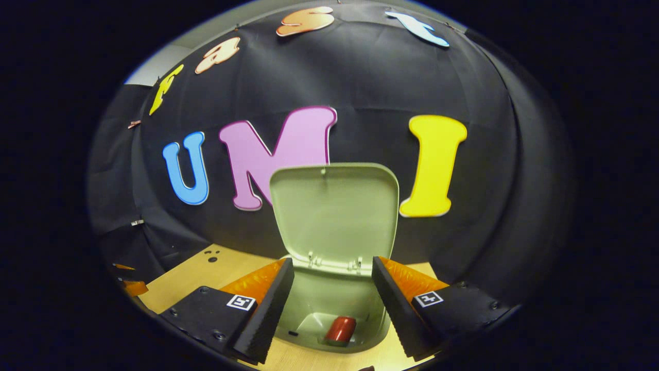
Query: What is the depth value of the lid at column 334, row 216?
Result: Around 23.1 centimetres
Query: Does the gap between the lens and the spot at column 271, row 114 exceed 20 centimetres? (yes/no)
Result: Yes
Query: What is the depth value of the spot at column 421, row 140?
Result: Around 31.1 centimetres
Query: what depth is the spot at column 383, row 167 at
Result: Around 18.5 centimetres
Query: Let me know the depth of the spot at column 302, row 99.
Result: Around 32.5 centimetres
Query: If I'm looking through this camera, how far away is the spot at column 357, row 106?
Result: Around 31.3 centimetres
Query: For this image, determine the depth of the spot at column 392, row 285.
Result: Around 8.9 centimetres
